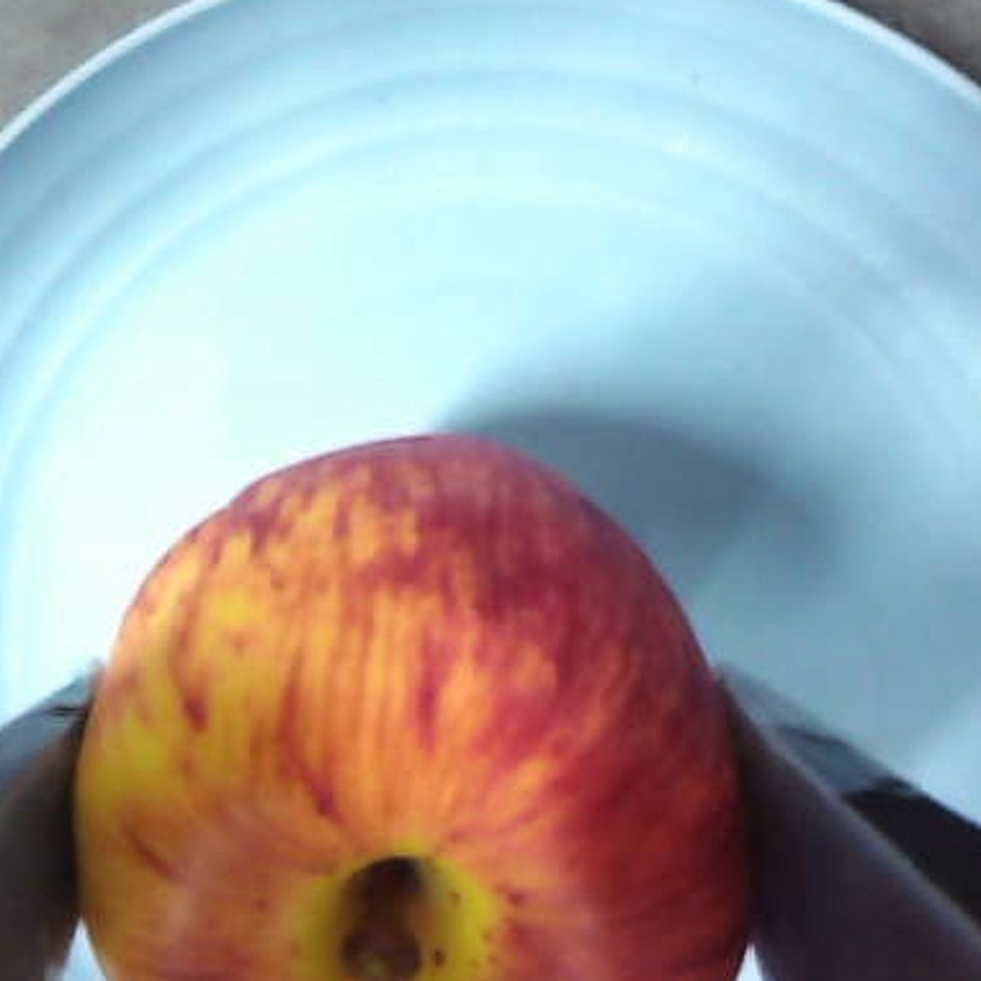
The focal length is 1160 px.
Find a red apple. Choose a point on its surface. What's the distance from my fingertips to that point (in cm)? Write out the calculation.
Where the fingertips would meet: pixel (413, 701), depth ≈ 13.4 cm
Red apple: pixel (408, 753), depth ≈ 9.7 cm
Ahead = object depth − fingertip depth = 9.7 − 13.4 = -3.7 cm
Right of the fingertips ≈ 0.0 cm
Down from the fingertips ≈ -0.3 cm
Total distance = √(ahead² + right² + down²) = √((-3.7)² + 0.0² + (-0.3)²) = 3.7 cm
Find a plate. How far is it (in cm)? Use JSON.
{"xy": [626, 209], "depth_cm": 16.1}
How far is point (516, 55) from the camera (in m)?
0.158
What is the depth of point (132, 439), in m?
0.182
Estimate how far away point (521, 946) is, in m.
0.103
